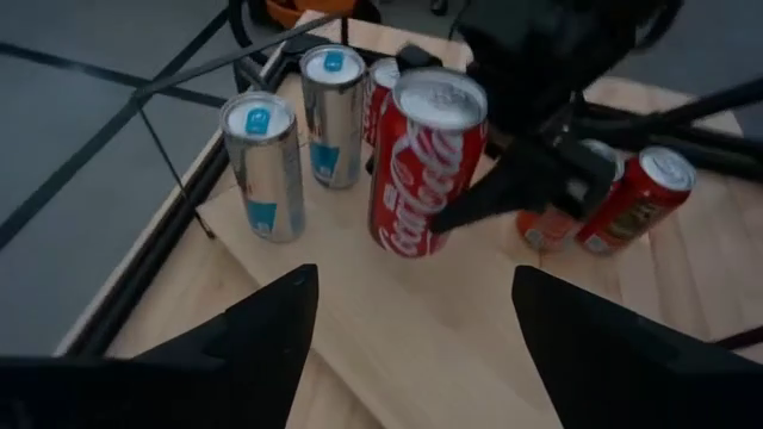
the silver can at pixel (258,119) - width:
0.050 metres
sensor-to-red Coke can at pixel (383,73) distance:
0.408 metres
